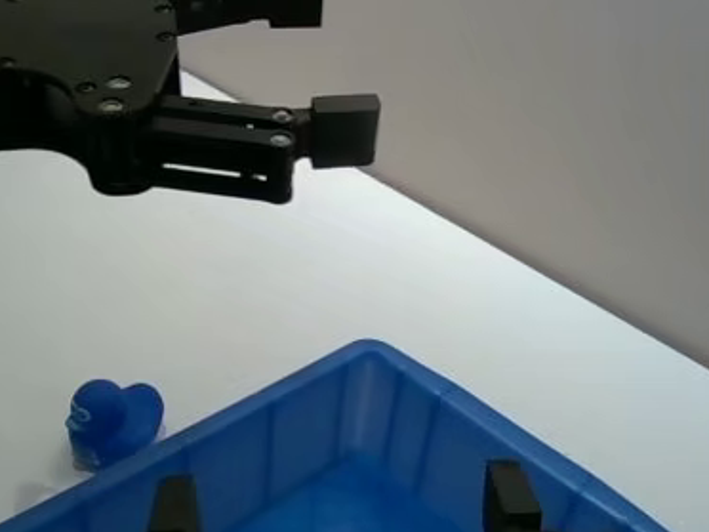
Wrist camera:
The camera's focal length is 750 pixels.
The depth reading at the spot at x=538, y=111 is 0.575m.
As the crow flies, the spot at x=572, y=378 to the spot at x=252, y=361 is 0.208m.
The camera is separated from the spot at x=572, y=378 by 0.492m.
